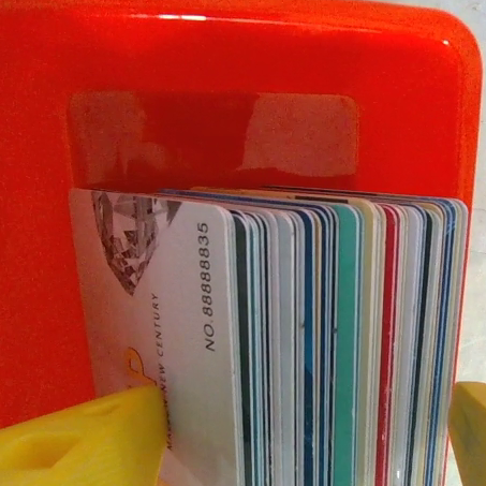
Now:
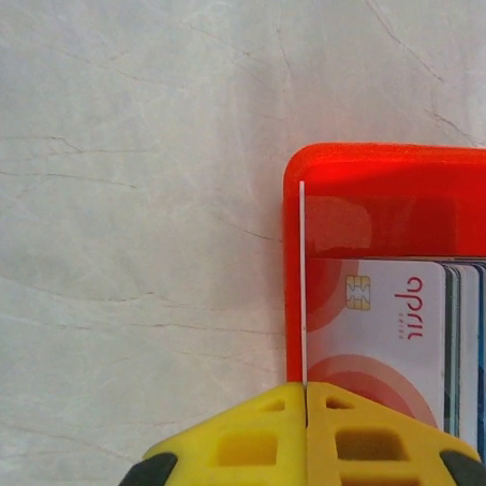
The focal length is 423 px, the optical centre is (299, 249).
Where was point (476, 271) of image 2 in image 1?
moved
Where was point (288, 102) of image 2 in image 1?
out of view
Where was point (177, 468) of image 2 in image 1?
on the gripper
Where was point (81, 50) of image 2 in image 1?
out of view
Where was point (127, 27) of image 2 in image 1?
out of view
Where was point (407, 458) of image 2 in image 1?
on the gripper
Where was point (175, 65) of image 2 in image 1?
out of view
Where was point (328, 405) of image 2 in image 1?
on the gripper
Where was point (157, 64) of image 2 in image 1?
out of view
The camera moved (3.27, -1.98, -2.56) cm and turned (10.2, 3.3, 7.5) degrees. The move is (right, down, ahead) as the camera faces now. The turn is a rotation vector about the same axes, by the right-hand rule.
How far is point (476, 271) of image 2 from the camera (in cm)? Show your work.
In image 1: it moved, so can't triangulate
Depth ≈ 11.4 cm
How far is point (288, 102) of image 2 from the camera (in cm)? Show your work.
In image 1: out of view, so can't triangulate
Depth ≈ 15.3 cm
